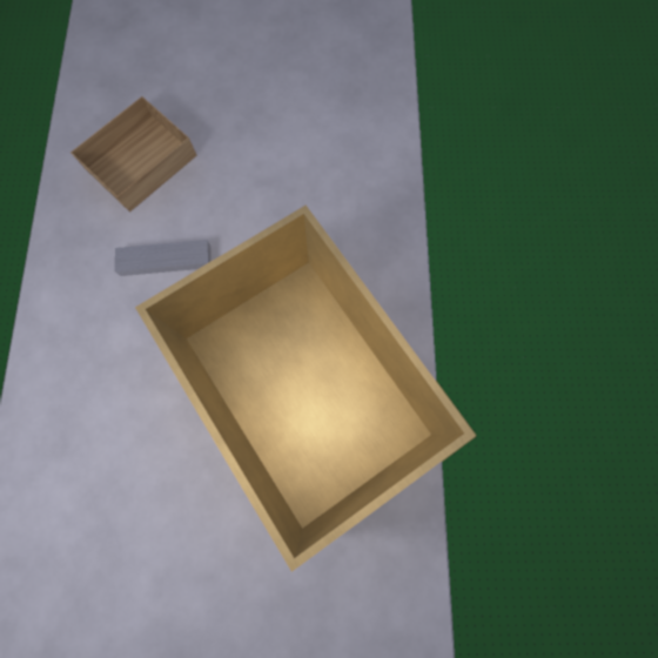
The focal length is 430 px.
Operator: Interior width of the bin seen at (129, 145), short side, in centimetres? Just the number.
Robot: 9.2
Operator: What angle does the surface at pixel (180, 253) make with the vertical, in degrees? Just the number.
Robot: 90
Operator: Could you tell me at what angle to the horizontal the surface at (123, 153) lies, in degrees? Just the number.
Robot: 0
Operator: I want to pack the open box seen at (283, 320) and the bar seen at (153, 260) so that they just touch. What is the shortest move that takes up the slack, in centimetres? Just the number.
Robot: 6.0
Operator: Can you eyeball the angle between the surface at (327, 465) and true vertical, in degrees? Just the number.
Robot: 90
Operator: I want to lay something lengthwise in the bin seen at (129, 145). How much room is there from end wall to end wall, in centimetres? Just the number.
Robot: 11.9
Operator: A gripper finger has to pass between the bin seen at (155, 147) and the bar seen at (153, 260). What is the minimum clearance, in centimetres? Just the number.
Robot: 5.8
